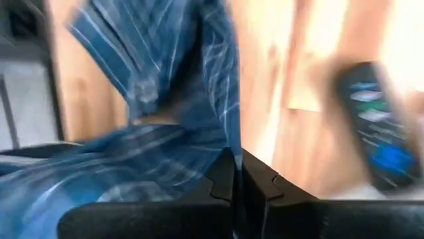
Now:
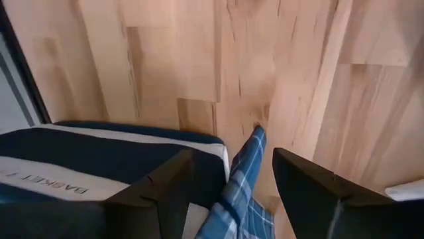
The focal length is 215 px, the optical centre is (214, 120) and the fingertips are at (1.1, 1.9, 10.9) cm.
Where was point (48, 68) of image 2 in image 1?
[76, 99]
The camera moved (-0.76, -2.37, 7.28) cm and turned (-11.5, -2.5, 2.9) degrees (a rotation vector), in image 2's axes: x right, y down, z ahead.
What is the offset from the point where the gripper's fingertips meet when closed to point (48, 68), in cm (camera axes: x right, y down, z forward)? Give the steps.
In image 1: (76, 99)
Lens distortion: small
Without the rotation = (76, 99) rotated by (11.5, 2.5, -2.9) degrees = (82, 62)
Parallax in x = 82 − 48 = 34 px
Pixels from centre = 82 − 214 = -132 px
Depth = (focal length × move right − pixels from centre × move ahead) ÷ parallax = (215 × (-0.76) − (-132) × 7.28) ÷ 34 = (-163.4 − (-960.96)) ÷ 34 = 797.56 ÷ 34 = 23.5 cm
Right of the camera ≈ -18.4 cm
Down from the camera ≈ -5.8 cm
Offset = (right, down, depth) − fingertips = (-18.4, -5.8, 23.5) − (1.1, 1.9, 10.9) = (-19.5, -7.7, 12.6) cm
Between the fingers? no
